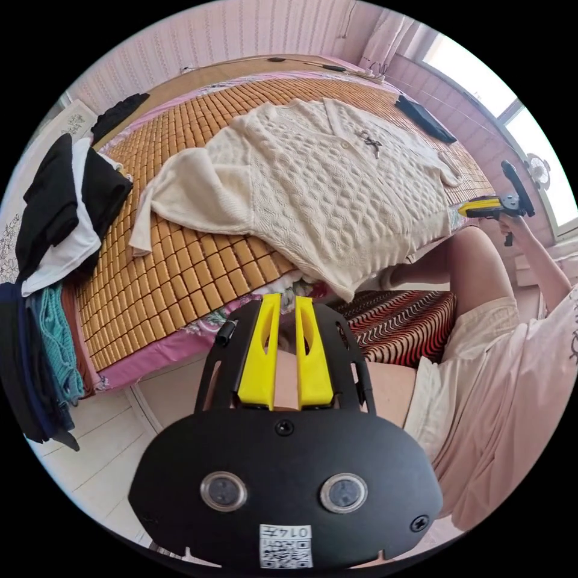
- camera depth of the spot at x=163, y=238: 0.282 meters
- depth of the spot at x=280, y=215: 0.299 meters
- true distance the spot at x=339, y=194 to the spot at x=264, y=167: 0.173 meters
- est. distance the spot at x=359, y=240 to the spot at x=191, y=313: 0.347 meters
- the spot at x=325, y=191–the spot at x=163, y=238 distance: 0.351 meters
